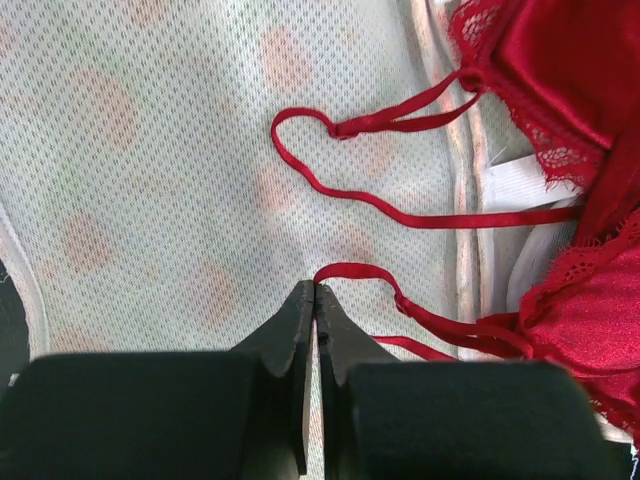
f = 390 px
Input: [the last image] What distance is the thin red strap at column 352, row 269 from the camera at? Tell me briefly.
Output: Approximately 7.0 in.
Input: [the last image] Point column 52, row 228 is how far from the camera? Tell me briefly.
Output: Looks like 5.9 in.
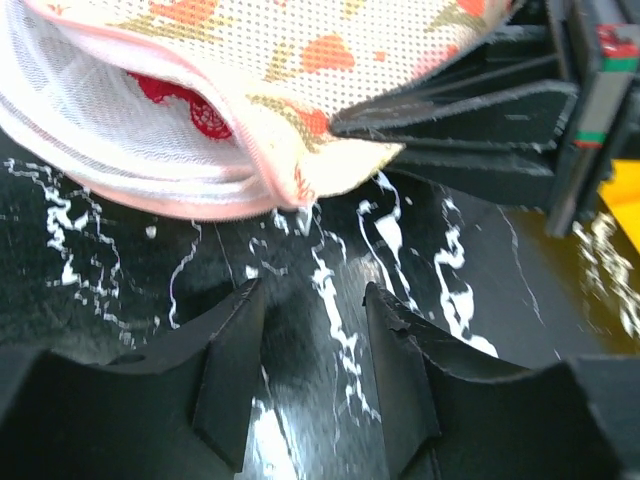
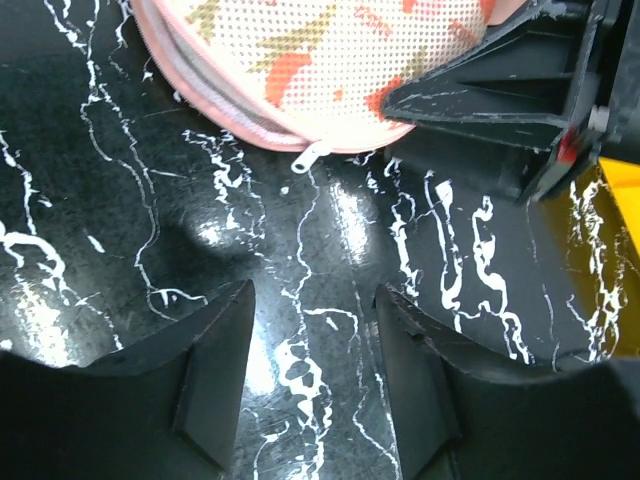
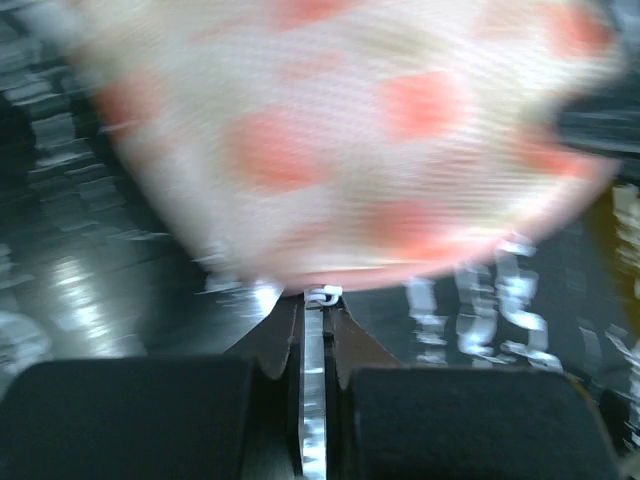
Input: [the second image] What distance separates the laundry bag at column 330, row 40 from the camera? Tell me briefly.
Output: Looks like 6.2 in.
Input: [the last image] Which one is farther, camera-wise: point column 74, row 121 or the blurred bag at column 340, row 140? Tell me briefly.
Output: Point column 74, row 121 is further away.
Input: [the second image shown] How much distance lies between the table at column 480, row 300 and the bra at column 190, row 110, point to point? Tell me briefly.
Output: Somewhere around 7.3 in.
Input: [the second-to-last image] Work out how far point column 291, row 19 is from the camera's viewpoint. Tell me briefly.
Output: About 6.4 in.
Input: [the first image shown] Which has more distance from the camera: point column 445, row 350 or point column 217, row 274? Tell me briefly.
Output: point column 445, row 350
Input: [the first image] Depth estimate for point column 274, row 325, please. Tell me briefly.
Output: It's about 3.9 in away.
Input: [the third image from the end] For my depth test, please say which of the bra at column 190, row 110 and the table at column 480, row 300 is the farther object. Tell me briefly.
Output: The table, I'd say.
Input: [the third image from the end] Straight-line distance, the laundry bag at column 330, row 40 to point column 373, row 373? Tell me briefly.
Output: Roughly 6.2 in.
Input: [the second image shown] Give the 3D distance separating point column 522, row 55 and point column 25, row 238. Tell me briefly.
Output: About 8.5 in apart.
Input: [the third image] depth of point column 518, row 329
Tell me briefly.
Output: 12.8 in from the camera.
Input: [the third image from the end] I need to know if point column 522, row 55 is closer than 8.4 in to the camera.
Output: yes
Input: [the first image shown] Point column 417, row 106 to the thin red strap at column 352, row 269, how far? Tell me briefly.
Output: Close to 3.0 in.
